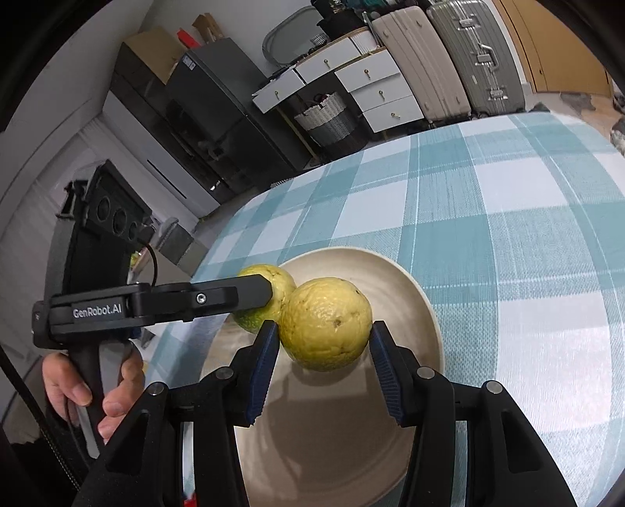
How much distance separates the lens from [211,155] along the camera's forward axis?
2.331 metres

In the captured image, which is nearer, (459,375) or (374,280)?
(459,375)

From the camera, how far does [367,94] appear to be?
3.938 ft

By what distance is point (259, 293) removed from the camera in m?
0.148

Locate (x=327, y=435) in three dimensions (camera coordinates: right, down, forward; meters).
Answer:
(0.002, 0.104, 0.124)

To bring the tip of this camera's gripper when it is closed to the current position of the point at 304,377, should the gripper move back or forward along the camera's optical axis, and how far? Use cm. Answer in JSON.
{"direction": "forward", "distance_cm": 3.2}

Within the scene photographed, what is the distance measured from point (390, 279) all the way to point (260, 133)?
2.026m

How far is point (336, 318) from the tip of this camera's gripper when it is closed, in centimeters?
3.4

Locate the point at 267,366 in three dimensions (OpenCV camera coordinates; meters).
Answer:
(-0.023, 0.039, 0.090)

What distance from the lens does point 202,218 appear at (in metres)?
3.484

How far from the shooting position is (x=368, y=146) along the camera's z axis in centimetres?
157.3

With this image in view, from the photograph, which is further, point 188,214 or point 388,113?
point 188,214

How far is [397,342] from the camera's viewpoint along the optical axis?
13.6cm

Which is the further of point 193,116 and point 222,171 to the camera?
point 222,171

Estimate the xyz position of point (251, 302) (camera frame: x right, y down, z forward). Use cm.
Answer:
(-4.5, 2.1, 14.4)

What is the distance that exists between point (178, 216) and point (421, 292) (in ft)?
13.239

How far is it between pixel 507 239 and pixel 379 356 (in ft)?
0.419

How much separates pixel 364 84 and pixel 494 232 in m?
1.502

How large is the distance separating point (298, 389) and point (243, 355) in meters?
0.089

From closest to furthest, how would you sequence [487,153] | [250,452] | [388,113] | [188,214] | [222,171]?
[250,452], [487,153], [388,113], [222,171], [188,214]

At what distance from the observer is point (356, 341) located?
10.2 centimetres

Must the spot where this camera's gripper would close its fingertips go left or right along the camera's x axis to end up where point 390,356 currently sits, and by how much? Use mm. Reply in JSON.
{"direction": "right", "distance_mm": 24}

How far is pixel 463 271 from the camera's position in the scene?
5.63 inches

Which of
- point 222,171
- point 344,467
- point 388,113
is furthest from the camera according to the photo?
point 222,171

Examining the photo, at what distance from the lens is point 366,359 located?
144 millimetres

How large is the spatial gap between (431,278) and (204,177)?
129.07 inches

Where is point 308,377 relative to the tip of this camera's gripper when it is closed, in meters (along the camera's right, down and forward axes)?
(-0.013, 0.041, 0.031)
